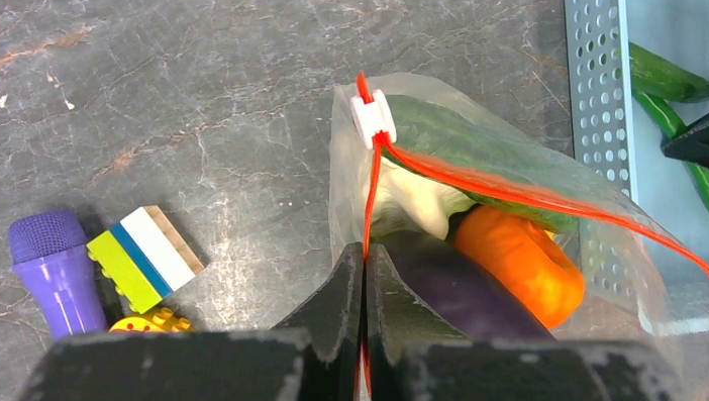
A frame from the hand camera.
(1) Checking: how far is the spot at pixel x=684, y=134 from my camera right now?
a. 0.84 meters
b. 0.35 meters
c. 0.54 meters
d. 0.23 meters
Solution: b
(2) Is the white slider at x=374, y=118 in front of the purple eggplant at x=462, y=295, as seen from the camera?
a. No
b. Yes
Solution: b
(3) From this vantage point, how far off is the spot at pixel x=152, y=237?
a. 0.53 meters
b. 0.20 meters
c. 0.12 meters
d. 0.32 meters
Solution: d
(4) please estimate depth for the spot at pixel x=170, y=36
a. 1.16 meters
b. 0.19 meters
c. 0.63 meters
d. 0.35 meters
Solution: d
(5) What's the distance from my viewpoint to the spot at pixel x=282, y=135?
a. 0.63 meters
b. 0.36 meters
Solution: b
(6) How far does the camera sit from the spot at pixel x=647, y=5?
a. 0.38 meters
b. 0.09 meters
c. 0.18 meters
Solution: a
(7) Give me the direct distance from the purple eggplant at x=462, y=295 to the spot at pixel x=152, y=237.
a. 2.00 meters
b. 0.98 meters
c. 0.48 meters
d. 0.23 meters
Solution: d
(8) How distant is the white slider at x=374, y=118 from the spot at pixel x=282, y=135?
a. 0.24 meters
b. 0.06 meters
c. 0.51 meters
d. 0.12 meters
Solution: a
